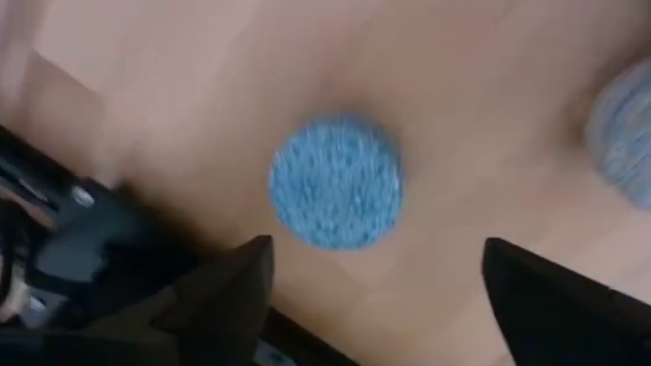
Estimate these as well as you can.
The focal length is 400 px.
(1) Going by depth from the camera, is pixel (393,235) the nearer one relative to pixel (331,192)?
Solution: No.
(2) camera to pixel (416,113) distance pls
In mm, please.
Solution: 193 mm.
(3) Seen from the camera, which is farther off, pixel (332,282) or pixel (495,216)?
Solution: Pixel (332,282).
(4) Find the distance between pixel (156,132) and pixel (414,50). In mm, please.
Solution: 143 mm.
